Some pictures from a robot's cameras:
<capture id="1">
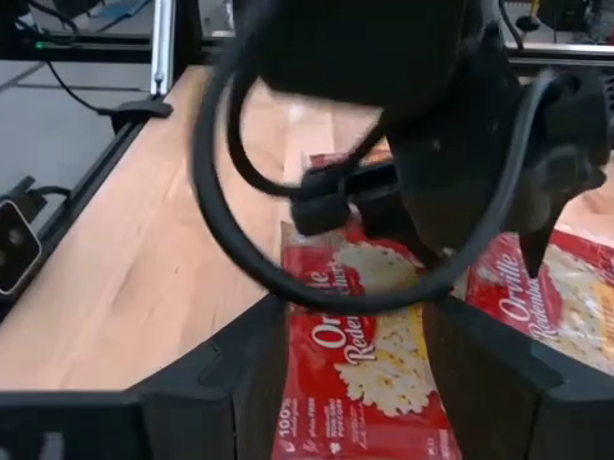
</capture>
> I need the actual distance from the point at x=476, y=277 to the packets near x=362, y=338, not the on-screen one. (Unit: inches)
3.2 in or so.
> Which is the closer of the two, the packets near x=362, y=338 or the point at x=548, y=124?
The point at x=548, y=124 sits closer.
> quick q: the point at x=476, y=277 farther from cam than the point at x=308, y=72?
yep
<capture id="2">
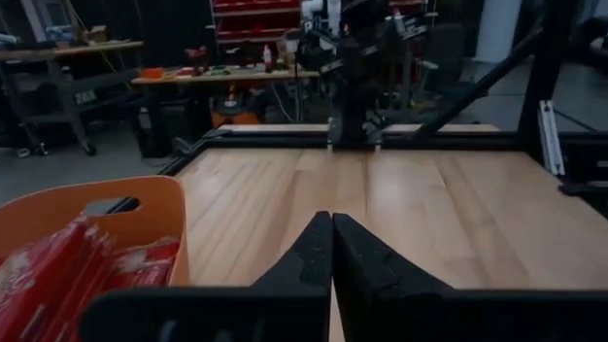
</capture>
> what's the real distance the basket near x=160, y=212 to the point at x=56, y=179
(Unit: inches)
Roughly 111.0 in in a straight line.
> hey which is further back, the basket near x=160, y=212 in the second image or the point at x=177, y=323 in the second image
My answer is the basket near x=160, y=212 in the second image.
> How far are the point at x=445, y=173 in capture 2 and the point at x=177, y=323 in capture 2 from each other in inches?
Just about 23.9 in.
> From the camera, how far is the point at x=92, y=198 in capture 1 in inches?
The depth is 13.0 in.
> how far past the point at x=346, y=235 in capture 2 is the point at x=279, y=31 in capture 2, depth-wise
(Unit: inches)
It's 124.3 in deeper.
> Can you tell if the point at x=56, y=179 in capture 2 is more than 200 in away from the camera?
nope
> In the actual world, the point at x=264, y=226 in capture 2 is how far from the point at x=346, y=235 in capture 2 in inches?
Approximately 14.9 in.
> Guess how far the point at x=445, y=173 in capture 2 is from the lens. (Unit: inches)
The camera is 22.7 in from the point at x=445, y=173 in capture 2.
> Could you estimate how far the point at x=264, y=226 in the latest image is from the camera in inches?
The depth is 17.8 in.
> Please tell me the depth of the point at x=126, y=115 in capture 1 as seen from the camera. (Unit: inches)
17.5 in, roughly.
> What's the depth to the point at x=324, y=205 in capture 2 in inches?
Its depth is about 19.6 in.
